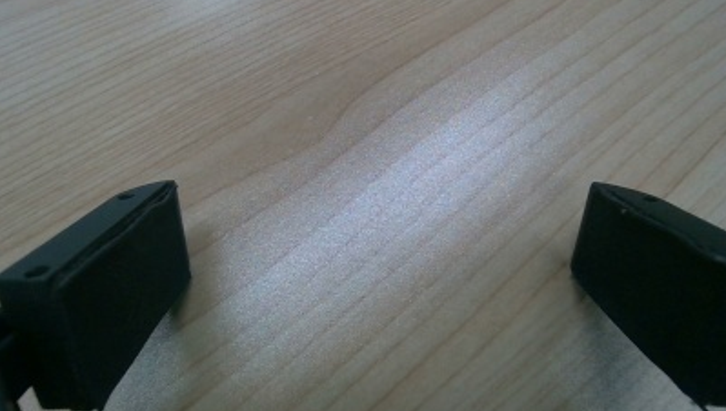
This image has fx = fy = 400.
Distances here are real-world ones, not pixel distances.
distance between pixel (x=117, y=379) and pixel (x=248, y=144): 6 centimeters
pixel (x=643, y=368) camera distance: 9 centimeters
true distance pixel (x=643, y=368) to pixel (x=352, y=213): 8 centimeters
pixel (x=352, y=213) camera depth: 10 centimeters
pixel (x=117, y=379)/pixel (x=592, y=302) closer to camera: pixel (x=117, y=379)
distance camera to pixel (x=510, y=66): 12 centimeters
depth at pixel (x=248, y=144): 11 centimeters
